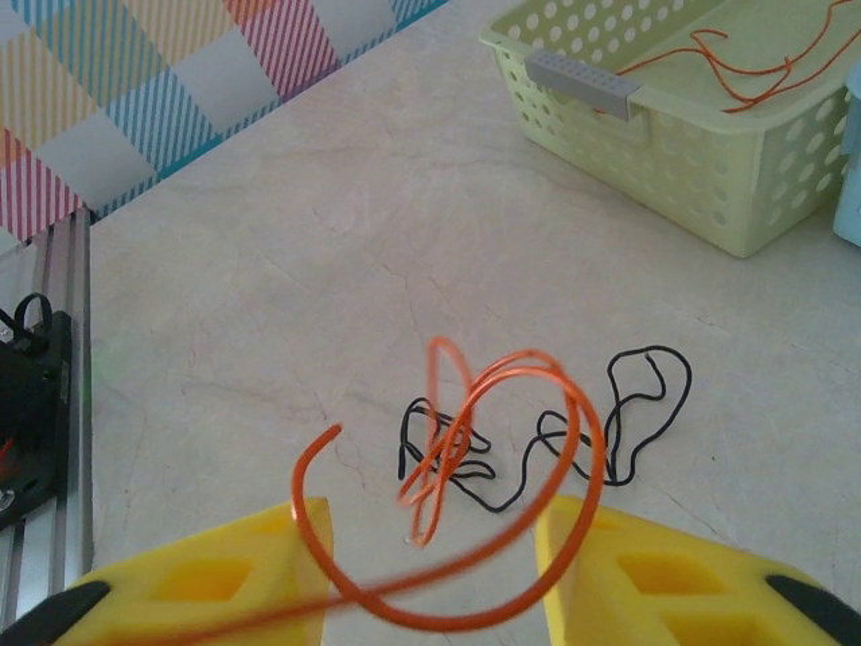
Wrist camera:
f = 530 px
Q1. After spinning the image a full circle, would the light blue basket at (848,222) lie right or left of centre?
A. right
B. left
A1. A

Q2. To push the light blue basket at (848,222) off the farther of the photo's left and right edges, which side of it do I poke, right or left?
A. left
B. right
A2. B

